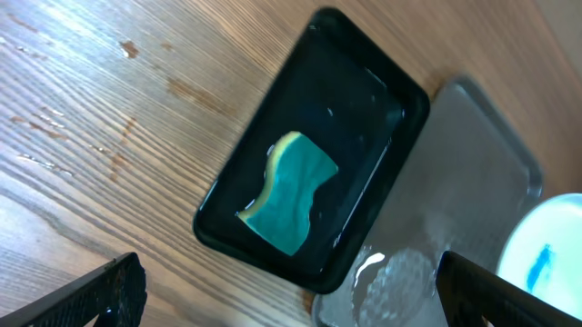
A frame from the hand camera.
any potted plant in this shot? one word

No

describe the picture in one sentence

A black tray holding a teal sponge-like piece sits on a brown wood-grain surface, with a grey tray-like item and part of a round white item with a blue mark to the right, and dark gripper fingers at the bottom corners.

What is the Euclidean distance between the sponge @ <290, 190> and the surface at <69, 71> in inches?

9.0in

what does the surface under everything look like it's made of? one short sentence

It looks like wood.

